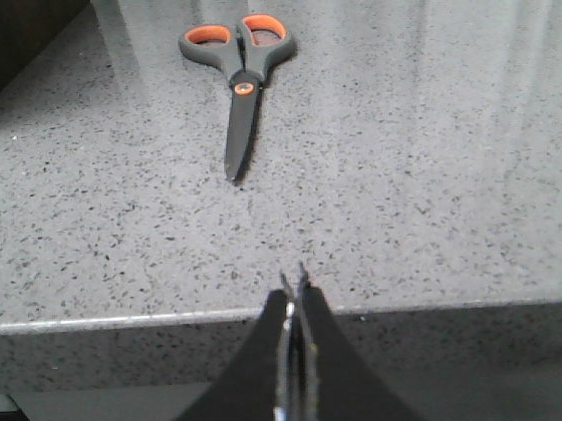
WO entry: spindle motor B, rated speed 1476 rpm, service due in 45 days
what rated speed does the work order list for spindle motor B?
1476 rpm
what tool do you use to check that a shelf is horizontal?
A spirit level
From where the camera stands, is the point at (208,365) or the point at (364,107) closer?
point at (208,365)
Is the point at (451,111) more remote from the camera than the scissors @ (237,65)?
no
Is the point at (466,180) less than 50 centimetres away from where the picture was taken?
yes
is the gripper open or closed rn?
The gripper looks closed.
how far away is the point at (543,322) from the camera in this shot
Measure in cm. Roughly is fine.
17
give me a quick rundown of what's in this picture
A pair of scissors with grey and orange handles lies on a speckled light grey countertop, with dark gripper tips in front of the counter's edge.
